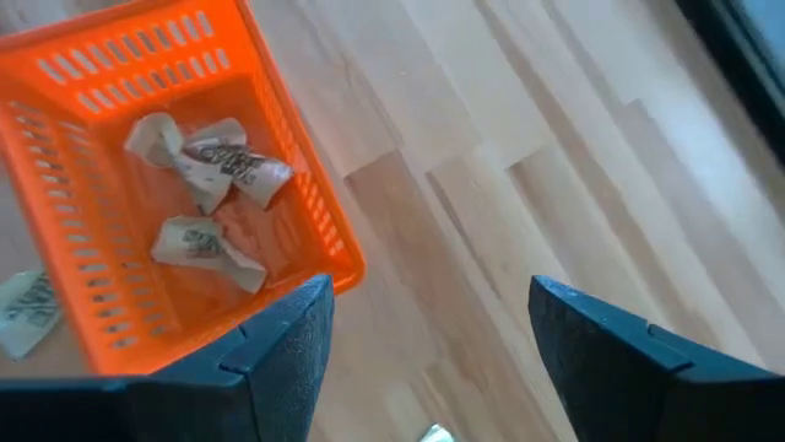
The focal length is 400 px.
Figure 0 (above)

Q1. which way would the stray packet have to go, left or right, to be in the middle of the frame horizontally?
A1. Right.

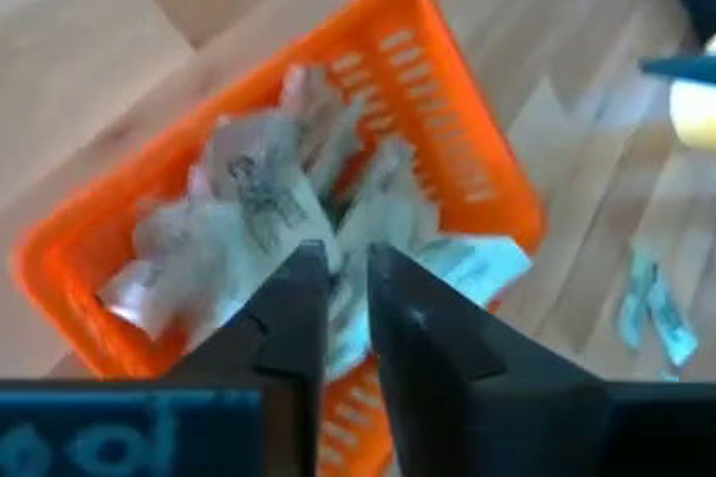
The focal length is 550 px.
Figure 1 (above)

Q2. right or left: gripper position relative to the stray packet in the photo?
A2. Left.

